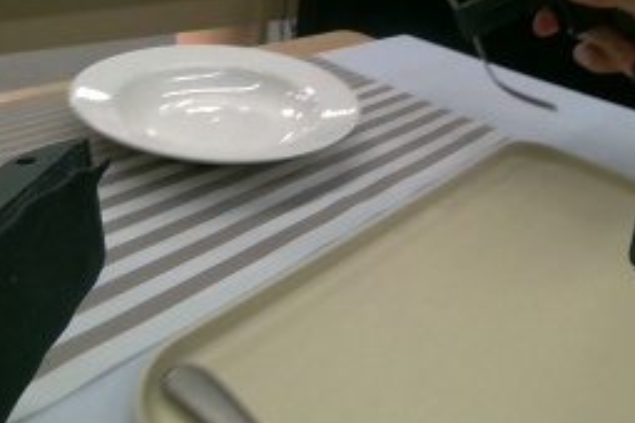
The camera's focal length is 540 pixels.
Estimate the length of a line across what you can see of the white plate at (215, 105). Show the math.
Actual size ≈ 20.5 cm
Opposite edges: (70, 104), (357, 104)
Size in the image = 357 - 70 = 287 px
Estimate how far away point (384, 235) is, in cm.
32.5
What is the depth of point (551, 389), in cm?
24.0
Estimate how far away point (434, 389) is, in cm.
23.2
